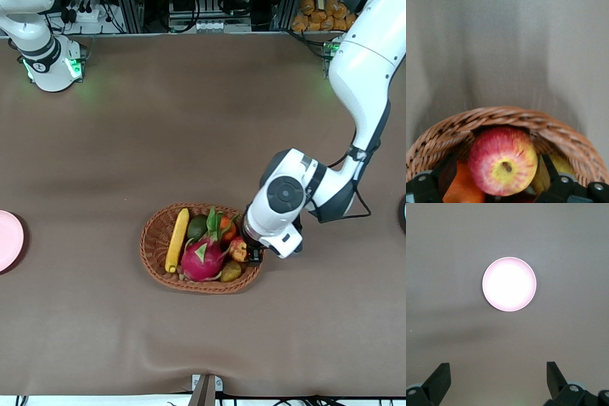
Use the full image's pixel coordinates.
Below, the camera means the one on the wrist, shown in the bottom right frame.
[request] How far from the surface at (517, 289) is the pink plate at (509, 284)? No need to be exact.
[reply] 4 centimetres
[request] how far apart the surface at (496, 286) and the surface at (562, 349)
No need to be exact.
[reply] 37 centimetres
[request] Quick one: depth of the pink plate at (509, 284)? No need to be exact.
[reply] 61 centimetres
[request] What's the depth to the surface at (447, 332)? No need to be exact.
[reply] 62 centimetres
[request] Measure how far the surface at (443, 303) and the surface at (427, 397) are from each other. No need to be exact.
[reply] 53 centimetres
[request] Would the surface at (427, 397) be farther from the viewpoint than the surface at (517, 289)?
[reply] no
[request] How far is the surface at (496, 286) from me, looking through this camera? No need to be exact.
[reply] 60 centimetres
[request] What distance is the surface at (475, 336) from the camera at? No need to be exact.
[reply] 63 centimetres
